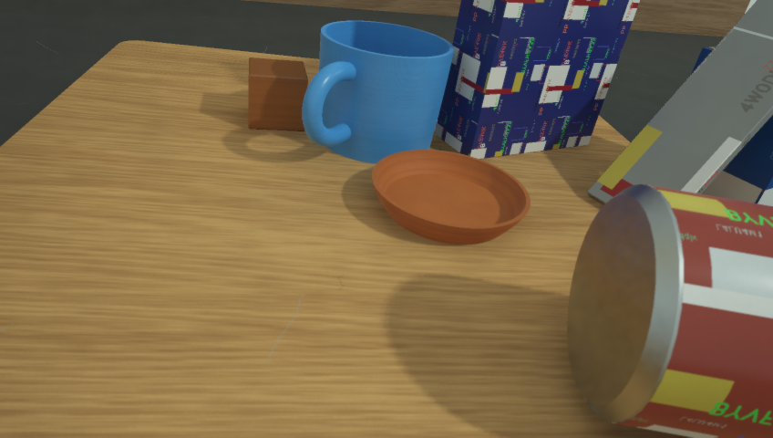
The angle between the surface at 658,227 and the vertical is 42°.
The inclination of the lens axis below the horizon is 31°.
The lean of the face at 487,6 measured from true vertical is 0°.
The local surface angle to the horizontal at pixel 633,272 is 90°.
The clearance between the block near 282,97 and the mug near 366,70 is 0.6 cm.
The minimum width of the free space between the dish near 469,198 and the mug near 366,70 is 1.1 cm.
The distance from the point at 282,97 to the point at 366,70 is 6.6 cm.
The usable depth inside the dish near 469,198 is 1.1 cm.
